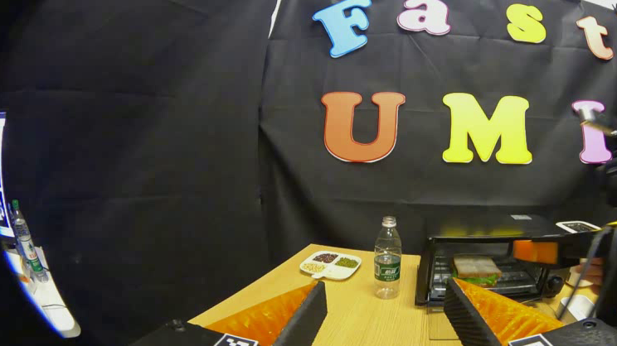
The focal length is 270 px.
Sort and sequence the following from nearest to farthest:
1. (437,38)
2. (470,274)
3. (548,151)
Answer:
(470,274), (548,151), (437,38)

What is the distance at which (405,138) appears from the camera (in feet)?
2.820

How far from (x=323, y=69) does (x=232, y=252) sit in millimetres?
846

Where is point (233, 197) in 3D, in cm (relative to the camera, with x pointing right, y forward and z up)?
(-27.2, 91.9, -9.6)

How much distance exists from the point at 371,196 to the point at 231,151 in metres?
0.525

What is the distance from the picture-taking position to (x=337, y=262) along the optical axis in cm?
68.0

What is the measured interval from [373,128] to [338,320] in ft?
2.332

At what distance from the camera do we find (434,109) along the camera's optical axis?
2.703 feet

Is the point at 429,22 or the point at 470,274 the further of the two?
the point at 429,22

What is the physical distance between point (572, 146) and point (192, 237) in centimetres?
136.7

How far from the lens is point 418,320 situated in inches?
15.91

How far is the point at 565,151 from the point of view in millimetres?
594

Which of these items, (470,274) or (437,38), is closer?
(470,274)

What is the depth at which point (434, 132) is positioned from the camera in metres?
0.822

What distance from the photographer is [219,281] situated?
2.791 ft

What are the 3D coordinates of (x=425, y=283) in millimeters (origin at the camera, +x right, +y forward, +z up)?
(212, 435, -249)

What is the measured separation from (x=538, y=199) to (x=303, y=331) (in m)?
0.944

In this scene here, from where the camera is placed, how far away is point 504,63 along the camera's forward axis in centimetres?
70.9

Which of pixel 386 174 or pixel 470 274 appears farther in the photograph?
pixel 386 174

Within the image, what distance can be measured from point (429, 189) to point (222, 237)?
2.451 ft

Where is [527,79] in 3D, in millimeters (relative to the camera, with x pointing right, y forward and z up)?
(784, 675, 414)

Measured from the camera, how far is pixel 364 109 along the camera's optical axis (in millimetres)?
917

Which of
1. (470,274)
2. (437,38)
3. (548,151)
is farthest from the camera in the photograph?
(437,38)
